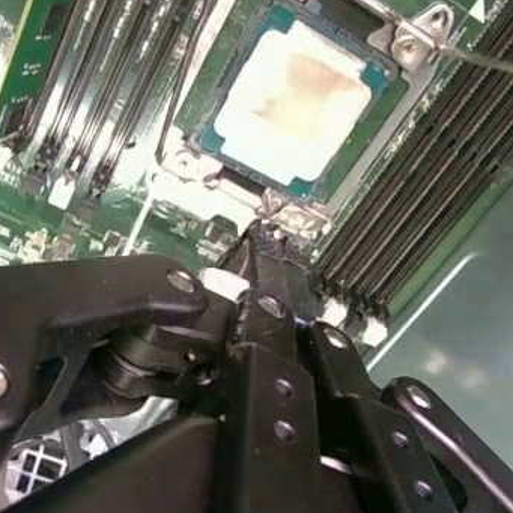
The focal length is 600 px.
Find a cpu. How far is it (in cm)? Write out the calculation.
Location: (303, 81)
Endpoints: (254, 168), (332, 42)
Apparent size = √((332 − 254)² + (168 − 42)²) = 148 px
Actual size ≈ 4.8 cm
Distance from the camera = focal length × actual size ÷ apparent size = 600 × 4.8 ÷ 148 = 19.5 cm
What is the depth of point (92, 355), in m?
0.110
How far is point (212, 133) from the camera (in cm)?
20.8
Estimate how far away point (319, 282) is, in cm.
24.0
